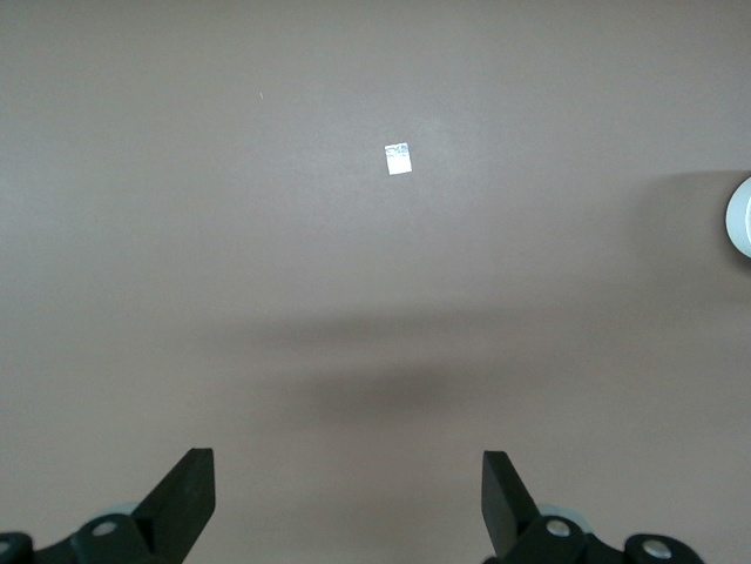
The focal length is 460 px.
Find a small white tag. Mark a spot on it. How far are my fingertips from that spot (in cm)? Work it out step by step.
Where the fingertips would meet: at (350, 459), depth ≈ 16.4 cm
Small white tag: at (399, 159), depth ≈ 48.9 cm
Ahead = object depth − fingertip depth = 48.9 − 16.4 = 32.5 cm
Right of the fingertips ≈ 3.2 cm
Down from the fingertips ≈ -19.9 cm
Distance = √(ahead² + right² + down²) = √(32.5² + 3.2² + (-19.9)²) = 38.2 cm
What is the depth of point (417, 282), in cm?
50.5
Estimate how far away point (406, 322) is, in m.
0.511
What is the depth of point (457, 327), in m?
0.511
